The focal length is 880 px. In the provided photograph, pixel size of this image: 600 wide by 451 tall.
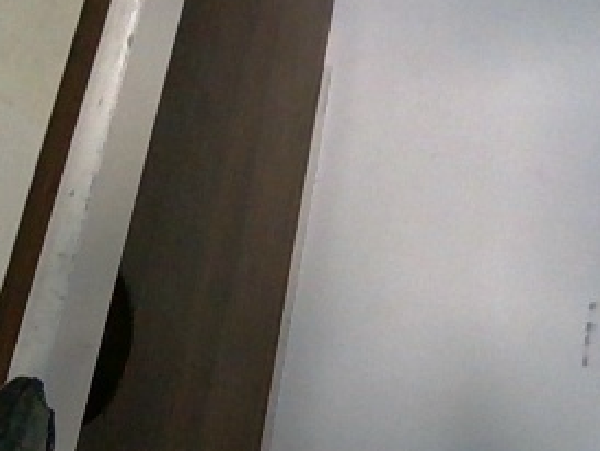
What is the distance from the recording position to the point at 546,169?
29.7 cm

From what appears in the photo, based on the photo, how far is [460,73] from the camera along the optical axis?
32.3 cm

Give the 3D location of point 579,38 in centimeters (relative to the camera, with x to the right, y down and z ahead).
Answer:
(10.0, -6.7, 31.2)

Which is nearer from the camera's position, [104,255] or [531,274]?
[104,255]

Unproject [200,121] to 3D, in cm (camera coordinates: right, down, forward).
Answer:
(-2.7, -2.8, 24.0)

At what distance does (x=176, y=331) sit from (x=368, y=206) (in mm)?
107

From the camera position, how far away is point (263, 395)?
0.957 feet

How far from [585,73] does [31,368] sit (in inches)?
9.25

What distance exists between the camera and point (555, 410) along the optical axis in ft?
0.871

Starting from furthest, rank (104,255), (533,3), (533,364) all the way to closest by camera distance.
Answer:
(533,3) > (533,364) > (104,255)

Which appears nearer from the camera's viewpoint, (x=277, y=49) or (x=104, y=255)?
(x=104, y=255)

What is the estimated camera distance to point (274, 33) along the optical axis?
0.291m

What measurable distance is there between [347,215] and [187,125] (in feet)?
0.323

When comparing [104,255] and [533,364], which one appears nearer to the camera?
[104,255]

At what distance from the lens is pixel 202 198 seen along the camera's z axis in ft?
0.800

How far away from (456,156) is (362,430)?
10.1 cm

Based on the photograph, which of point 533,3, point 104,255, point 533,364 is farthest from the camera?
point 533,3

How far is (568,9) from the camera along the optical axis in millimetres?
317

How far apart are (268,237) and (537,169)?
0.095 meters

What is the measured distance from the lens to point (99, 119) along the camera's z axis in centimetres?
14.8

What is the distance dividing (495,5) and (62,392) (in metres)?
0.248

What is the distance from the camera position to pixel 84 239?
141 millimetres

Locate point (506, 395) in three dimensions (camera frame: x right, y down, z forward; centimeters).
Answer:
(6.5, 5.3, 27.2)
